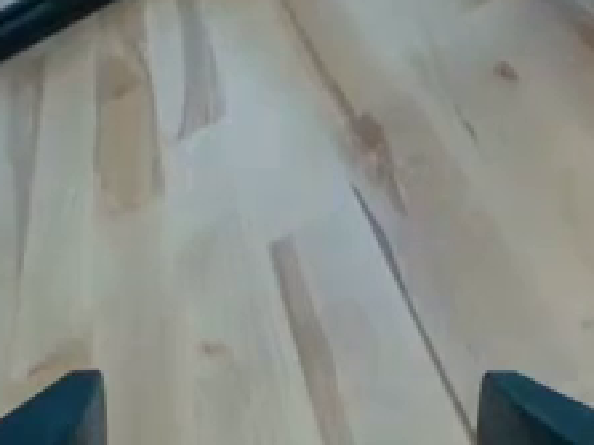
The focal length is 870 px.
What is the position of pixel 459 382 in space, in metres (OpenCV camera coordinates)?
(0.051, 0.051, 0.279)

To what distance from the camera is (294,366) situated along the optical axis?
31.4cm

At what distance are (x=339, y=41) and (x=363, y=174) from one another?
0.136 metres

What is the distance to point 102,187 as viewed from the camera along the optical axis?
481 millimetres

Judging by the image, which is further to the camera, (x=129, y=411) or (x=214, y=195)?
(x=214, y=195)

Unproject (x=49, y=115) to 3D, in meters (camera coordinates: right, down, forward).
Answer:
(-0.172, -0.074, 0.595)

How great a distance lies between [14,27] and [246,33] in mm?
272

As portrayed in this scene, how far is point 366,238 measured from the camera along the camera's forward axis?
354 millimetres

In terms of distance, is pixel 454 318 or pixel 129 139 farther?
pixel 129 139

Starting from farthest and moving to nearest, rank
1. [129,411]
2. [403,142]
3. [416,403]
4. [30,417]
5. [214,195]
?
[214,195]
[403,142]
[129,411]
[416,403]
[30,417]

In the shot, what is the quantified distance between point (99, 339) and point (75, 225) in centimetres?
10.6

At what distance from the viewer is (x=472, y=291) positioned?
308 millimetres

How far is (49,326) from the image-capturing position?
0.398 meters

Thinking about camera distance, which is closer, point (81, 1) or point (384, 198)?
point (384, 198)

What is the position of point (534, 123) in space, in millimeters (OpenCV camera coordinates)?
(97, -40, 366)

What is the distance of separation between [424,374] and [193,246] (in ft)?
0.489

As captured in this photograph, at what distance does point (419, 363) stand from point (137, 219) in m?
0.198

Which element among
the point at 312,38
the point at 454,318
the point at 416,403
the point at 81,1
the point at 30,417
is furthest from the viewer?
the point at 81,1

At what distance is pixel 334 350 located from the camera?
0.313 meters

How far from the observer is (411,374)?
0.951ft

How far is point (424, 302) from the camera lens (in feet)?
1.026

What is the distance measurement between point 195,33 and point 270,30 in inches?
2.82

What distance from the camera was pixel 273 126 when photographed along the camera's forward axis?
454 mm
